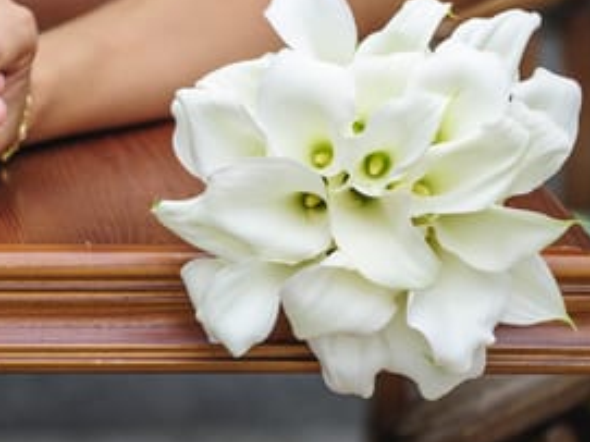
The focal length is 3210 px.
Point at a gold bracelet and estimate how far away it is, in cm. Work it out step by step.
Location: (20, 131)
Edges: (5, 162), (31, 94)
Size in the image = sqrt((31 - 5)^2 + (162 - 94)^2) = 73 px
Physical size: about 3.7 cm
Distance from the camera = focal length * physical size / size in the image = 3210 * 3.7 / 73 = 162.7 cm
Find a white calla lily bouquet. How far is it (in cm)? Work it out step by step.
Location: (373, 190)
Edges: (186, 264), (578, 107)
Size in the image = sqrt((578 - 186)^2 + (264 - 107)^2) = 422 px
Physical size: about 18.0 cm
Distance from the camera = focal length * physical size / size in the image = 3210 * 18.0 / 422 = 136.9 cm
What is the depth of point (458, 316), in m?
1.363
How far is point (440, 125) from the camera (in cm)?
137.5
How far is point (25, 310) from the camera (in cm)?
142.5
